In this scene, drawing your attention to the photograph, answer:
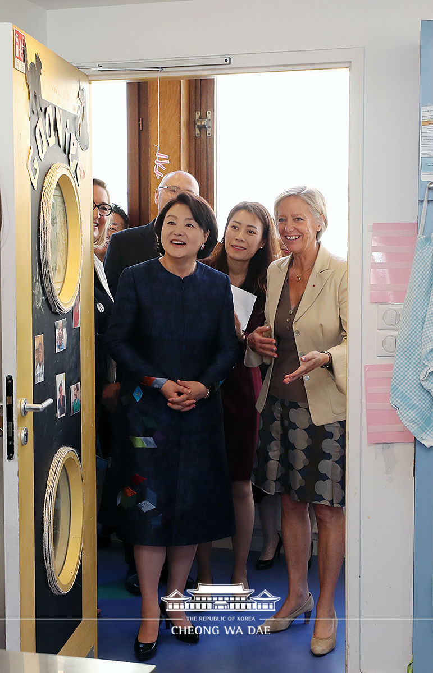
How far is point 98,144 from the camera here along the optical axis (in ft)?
7.73

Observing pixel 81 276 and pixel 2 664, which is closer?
pixel 2 664

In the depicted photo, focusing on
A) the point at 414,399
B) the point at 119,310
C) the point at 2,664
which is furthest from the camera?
the point at 119,310

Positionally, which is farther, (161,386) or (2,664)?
(161,386)

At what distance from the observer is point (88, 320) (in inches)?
91.5

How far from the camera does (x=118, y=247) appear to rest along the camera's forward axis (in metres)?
2.40

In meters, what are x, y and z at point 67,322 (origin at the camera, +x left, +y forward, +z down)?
(0.48, 2.12, -0.04)

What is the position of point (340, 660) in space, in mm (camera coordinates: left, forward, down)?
(-439, 2338, 1155)

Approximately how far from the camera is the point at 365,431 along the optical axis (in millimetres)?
2229

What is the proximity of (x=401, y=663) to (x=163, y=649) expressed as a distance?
0.83m

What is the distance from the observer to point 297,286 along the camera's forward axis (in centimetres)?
231

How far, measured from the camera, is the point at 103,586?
8.23 ft

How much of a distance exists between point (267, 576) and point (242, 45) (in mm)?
1873

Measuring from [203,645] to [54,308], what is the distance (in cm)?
136

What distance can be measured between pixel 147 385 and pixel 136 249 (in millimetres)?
494

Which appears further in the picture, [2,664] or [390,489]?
[390,489]

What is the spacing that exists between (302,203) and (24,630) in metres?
1.58

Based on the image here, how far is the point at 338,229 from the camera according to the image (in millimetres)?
2260

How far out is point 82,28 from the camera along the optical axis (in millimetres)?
2277

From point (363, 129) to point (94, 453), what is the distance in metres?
1.46

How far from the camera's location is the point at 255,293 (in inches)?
92.7

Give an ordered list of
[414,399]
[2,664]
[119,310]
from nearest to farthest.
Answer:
[2,664]
[414,399]
[119,310]

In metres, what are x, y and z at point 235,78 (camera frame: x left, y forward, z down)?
(-0.06, 2.26, -0.89)
